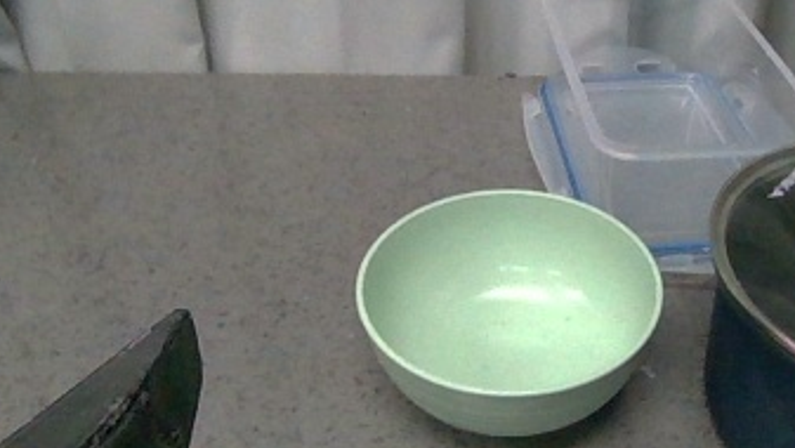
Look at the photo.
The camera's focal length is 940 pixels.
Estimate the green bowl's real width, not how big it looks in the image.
0.135 m.
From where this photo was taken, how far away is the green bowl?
0.471 m.
